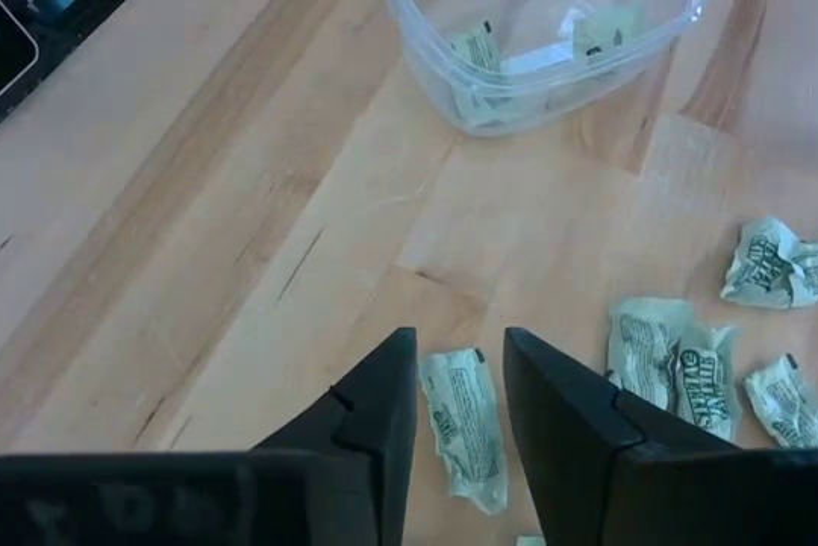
* **the green-white paper packet at (455, 376) width (real):** 2.4 cm.
* **range the green-white paper packet at (455, 376) to the pale green packet at (708, 404):** 9.8 cm.
* **approx. length of the green-white paper packet at (455, 376):** 5.8 cm.
* **measured depth of the pale green packet at (708, 404):** 18.9 cm.
